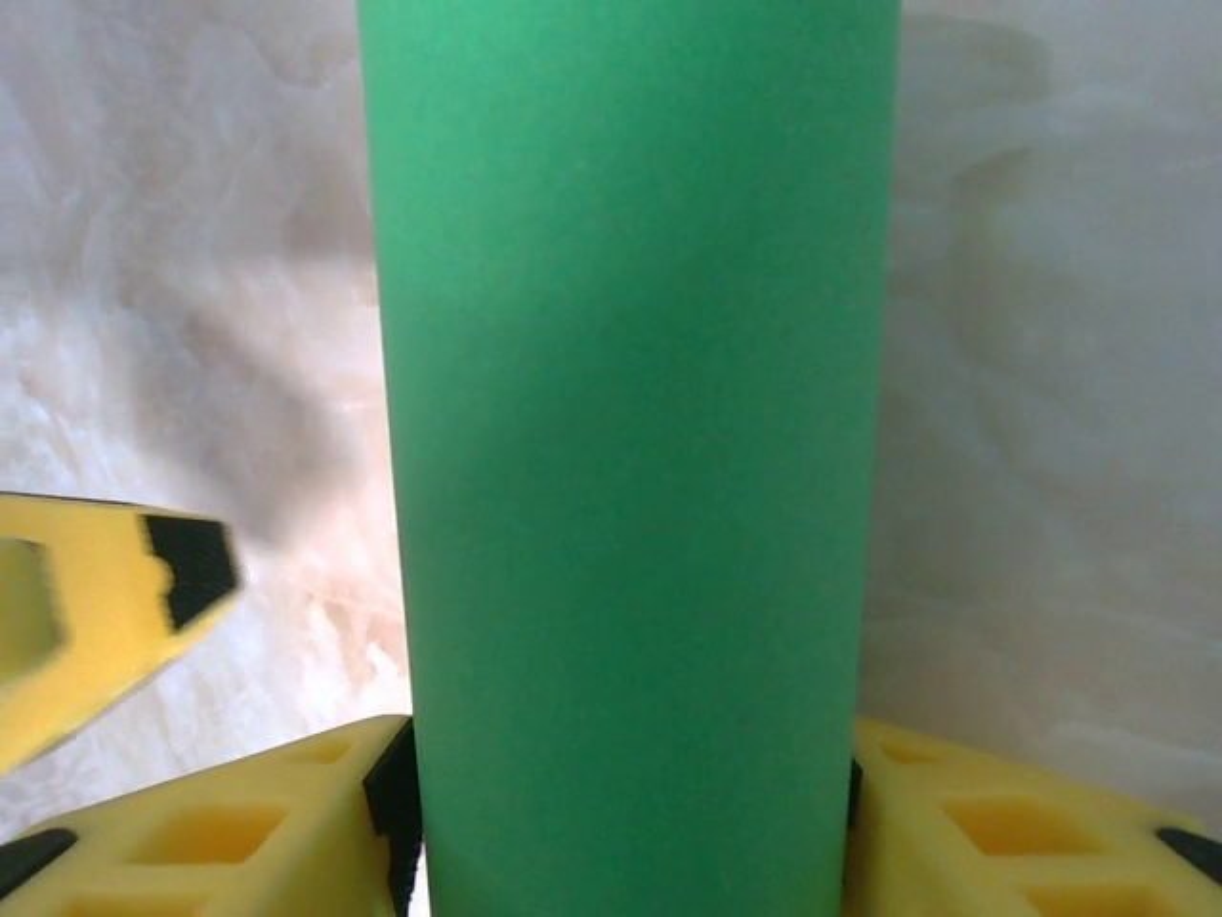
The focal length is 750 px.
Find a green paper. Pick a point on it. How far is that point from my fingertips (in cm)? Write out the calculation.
Where the fingertips would meet: pixel (616, 750), depth ≈ 9.3 cm
Green paper: pixel (631, 191), depth ≈ 5.1 cm
Ahead = object depth - fingertip depth = 5.1 - 9.3 = -4.2 cm
Right of the fingertips ≈ 0.1 cm
Down from the fingertips ≈ -5.4 cm
Total distance = sqrt(ahead^2 + right^2 + down^2) = sqrt((-4.2)^2 + 0.1^2 + (-5.4)^2) = 6.8 cm
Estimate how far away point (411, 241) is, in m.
0.055
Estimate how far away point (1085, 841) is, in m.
0.063
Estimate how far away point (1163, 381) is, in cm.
7.4
